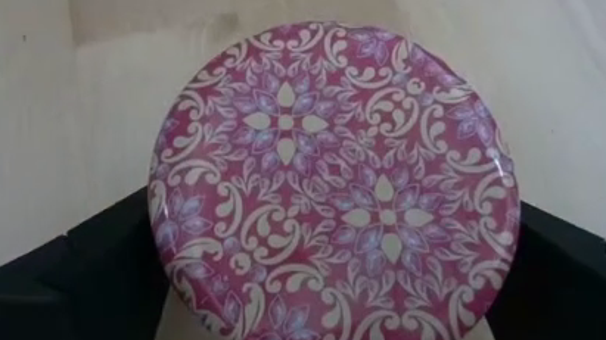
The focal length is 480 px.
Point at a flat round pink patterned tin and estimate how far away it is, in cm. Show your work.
Location: (335, 178)
Edges: (148, 198), (519, 198)
Apparent size = 519 - 148 = 371 px
Real size ≈ 6.1 cm
Distance from the camera = focal length * real size / apparent size = 480 * 6.1 / 371 = 7.9 cm
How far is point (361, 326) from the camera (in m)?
0.071
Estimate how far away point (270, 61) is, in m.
0.086
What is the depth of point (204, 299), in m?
0.072
